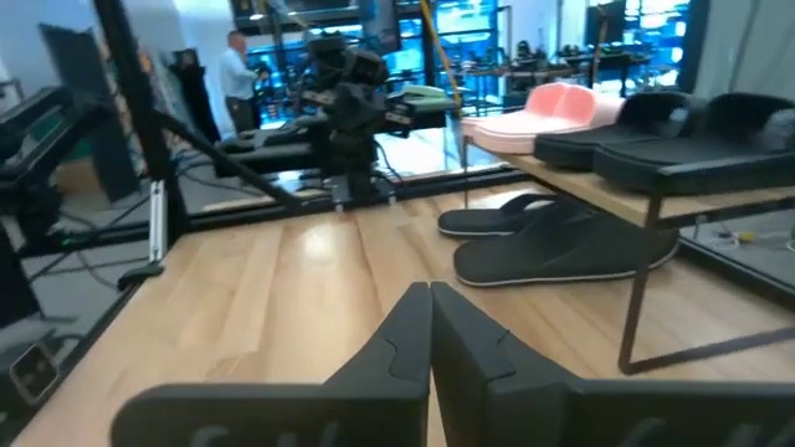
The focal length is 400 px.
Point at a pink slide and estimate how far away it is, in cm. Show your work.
Position in the image: (584, 109)
Opposite edges: (475, 142), (599, 95)
Apparent size = √((599 − 475)² + (142 − 95)²) = 133 px
Real size ≈ 16.3 cm
Distance = focal length × real size / apparent size = 400 × 16.3 / 133 = 49.0 cm
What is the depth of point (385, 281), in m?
0.529
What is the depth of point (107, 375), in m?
0.409
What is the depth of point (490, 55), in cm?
470.7
